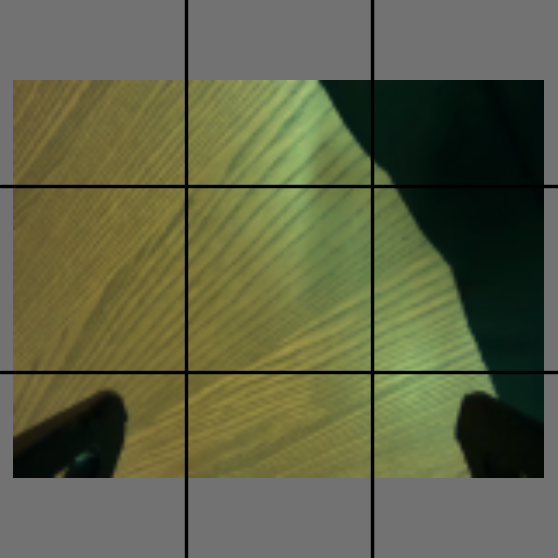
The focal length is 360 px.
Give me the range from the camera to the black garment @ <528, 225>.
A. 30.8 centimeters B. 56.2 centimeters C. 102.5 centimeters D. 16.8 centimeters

D.

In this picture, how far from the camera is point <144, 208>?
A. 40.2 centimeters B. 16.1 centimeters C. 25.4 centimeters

C.

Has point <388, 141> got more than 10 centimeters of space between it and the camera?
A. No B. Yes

B.

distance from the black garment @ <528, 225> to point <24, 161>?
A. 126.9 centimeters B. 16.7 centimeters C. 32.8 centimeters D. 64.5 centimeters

C.

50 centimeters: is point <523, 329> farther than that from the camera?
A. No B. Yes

A.

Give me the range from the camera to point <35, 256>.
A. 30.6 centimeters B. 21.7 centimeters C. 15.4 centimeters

A.

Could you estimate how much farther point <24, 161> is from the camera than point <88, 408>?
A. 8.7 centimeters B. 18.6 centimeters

B.

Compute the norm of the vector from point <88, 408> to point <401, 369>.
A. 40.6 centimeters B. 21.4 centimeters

B.

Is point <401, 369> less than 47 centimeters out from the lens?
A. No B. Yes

B.

